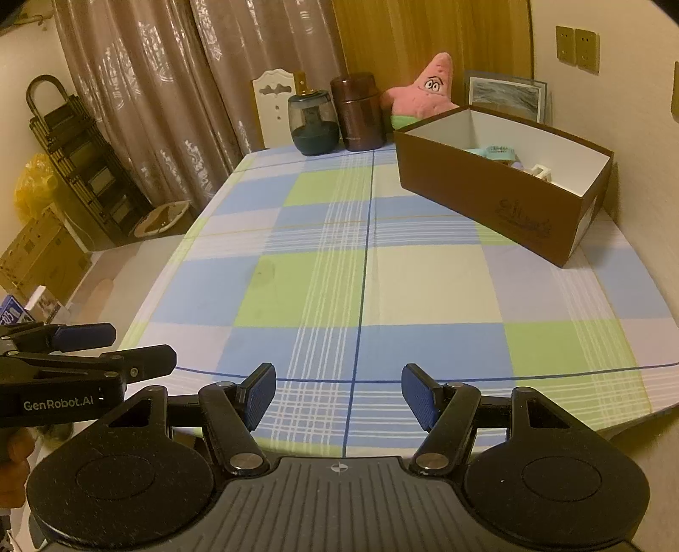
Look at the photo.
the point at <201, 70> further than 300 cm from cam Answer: No
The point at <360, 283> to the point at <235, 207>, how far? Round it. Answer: Just about 38 cm.
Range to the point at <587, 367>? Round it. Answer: Somewhere near 27 cm.
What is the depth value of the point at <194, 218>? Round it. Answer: It's roughly 206 cm from the lens.
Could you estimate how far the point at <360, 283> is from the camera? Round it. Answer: Depth: 43 cm.
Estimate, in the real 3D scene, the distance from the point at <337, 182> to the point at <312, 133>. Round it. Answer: About 19 cm, straight-line.
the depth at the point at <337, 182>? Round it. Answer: 64 cm.
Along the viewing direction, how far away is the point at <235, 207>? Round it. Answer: Somewhere near 65 cm.
